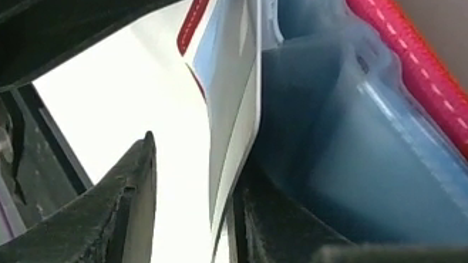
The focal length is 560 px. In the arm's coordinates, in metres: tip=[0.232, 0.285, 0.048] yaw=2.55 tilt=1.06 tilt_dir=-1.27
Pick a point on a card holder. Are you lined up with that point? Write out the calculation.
Card holder: at (346, 142)
Spot straight below the gripper: (284, 124)
Error right in the picture ≈ 0.061 m
Error up in the picture ≈ 0.026 m, after correcting for the viewing angle (in raw pixels, the point is below the landing spot)
Picture right, in the arm's axes = (cos(yaw), sin(yaw)) = (cos(2.55), sin(2.55)) = (-0.830, 0.558)
Picture up, in the arm's axes = (-sin(yaw), cos(yaw)) = (-0.558, -0.830)
Move = error right × picture right + error up × picture up = 0.061 × (-0.830, 0.558) + 0.026 × (-0.558, -0.830) = (-0.065, 0.012) m
Goal = tip + move = (0.232, 0.285) + (-0.065, 0.012) = (0.167, 0.297) m
Length of the move = √((-0.065)² + 0.012²) = 0.066 m
Lined up (within 0.02 m)? 0.066 ≥ 0.02, so no
